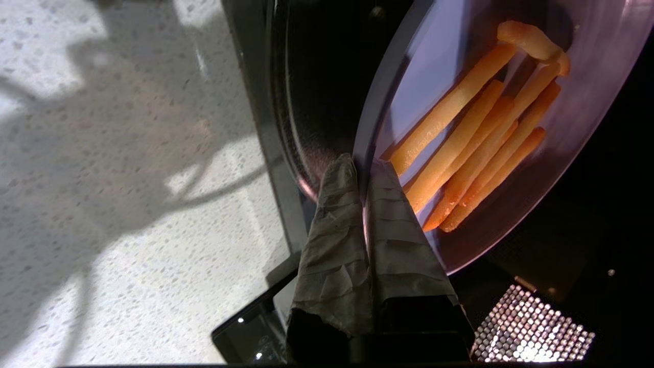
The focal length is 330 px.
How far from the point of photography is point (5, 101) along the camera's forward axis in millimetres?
139

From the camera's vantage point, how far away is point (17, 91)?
140 millimetres

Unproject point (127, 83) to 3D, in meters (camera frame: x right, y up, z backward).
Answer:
(-0.101, 0.053, -0.166)

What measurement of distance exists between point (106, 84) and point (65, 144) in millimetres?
36

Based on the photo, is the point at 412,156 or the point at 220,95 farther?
the point at 220,95

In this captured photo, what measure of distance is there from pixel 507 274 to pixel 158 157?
0.838 feet

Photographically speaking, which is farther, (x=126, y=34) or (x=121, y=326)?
(x=121, y=326)

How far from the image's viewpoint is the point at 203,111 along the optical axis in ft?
0.655

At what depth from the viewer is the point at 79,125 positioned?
0.161 meters

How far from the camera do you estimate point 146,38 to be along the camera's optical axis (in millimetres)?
162

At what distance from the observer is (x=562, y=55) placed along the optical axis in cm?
16.7

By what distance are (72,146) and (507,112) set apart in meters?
0.222

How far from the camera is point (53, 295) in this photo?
0.193m

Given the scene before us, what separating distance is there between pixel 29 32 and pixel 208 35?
0.245ft

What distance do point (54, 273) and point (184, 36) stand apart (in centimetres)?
15.2

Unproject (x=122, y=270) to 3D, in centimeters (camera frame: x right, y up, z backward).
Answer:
(-13.5, -5.4, -21.6)

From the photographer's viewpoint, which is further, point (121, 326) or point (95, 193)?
point (121, 326)

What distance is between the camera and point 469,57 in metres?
0.147

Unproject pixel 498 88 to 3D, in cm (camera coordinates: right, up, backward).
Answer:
(8.4, 4.9, -16.4)

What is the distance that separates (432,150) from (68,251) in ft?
0.685

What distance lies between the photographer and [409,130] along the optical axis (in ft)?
0.497
